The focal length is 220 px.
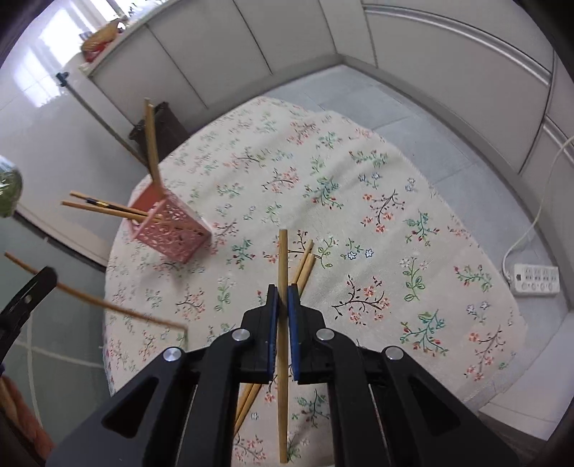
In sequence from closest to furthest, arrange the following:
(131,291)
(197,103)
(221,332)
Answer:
(221,332)
(131,291)
(197,103)

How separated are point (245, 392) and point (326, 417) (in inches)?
3.47

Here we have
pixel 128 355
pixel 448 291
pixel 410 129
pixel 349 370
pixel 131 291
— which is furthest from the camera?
pixel 410 129

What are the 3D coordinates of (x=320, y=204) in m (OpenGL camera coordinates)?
(0.047, 0.041, -0.268)

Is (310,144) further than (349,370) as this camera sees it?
Yes

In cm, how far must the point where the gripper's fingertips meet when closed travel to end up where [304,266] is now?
10.9

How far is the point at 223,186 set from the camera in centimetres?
35.4

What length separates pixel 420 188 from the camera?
22.7 centimetres

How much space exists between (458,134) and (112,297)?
1.091 metres

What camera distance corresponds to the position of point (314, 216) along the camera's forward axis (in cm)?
26.4

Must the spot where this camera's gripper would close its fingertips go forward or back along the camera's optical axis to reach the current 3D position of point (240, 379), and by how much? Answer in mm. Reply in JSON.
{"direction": "back", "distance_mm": 62}

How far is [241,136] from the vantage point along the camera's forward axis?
39.7 cm

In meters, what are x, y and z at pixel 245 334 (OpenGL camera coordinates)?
(-0.014, -0.037, -0.079)

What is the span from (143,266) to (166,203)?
183 mm

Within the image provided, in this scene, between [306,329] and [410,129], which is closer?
[306,329]

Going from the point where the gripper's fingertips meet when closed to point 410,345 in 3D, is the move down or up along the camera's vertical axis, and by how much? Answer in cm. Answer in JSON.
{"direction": "down", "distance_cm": 6.3}

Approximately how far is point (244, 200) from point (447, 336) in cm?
31.1

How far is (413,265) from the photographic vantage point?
0.196 metres

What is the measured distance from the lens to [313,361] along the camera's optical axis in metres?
0.071

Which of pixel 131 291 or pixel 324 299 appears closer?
pixel 324 299

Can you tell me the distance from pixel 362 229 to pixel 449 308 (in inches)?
5.07

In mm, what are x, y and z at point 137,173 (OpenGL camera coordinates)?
(-704, 313, -873)

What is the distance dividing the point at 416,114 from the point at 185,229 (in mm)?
843

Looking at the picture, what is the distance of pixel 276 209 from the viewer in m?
0.289

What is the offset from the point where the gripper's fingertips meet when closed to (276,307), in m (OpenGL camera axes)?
(-0.004, 0.003, 0.026)

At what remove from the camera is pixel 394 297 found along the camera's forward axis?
7.54 inches

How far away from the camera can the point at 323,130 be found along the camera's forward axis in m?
0.334
